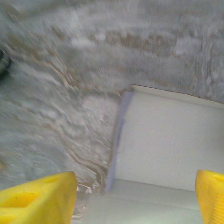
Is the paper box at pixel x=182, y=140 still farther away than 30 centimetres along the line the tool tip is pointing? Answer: no
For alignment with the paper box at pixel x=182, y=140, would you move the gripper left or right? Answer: right
